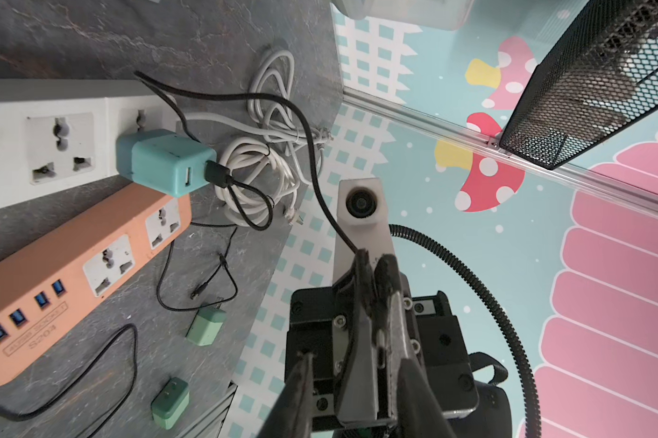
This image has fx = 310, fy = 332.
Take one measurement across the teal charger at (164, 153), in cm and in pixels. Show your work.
Physical size ≈ 4.1 cm
Opposite edges: (152, 188), (173, 132)
Size in pixels = √((173 - 152)² + (188 - 132)²) = 60 px
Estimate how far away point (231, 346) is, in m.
0.615
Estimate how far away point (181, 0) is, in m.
0.244
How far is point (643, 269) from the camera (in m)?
0.733
